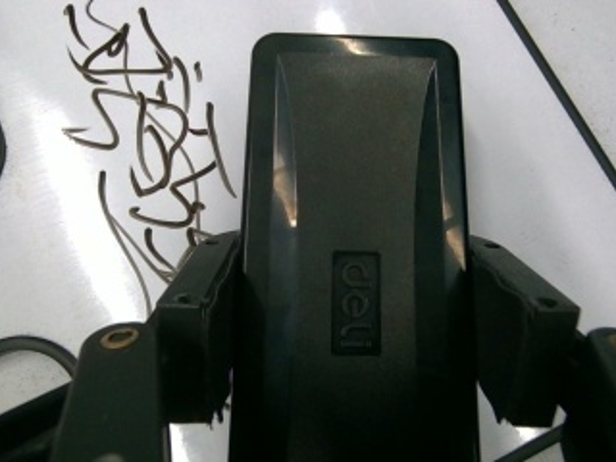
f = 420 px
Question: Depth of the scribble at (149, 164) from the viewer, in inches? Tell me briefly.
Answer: Measured from the camera, the scribble at (149, 164) is 4.7 in away.

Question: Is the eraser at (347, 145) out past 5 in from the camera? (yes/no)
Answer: No

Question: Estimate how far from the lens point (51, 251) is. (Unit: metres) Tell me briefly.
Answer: In camera coordinates, point (51, 251) has a depth of 0.114 m.

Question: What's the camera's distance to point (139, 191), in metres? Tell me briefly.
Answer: The camera sees point (139, 191) at a depth of 0.118 m.

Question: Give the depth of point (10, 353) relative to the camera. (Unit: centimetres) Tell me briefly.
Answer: Point (10, 353) appears at a camera distance of 10.9 cm.

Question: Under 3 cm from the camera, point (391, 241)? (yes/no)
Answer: No

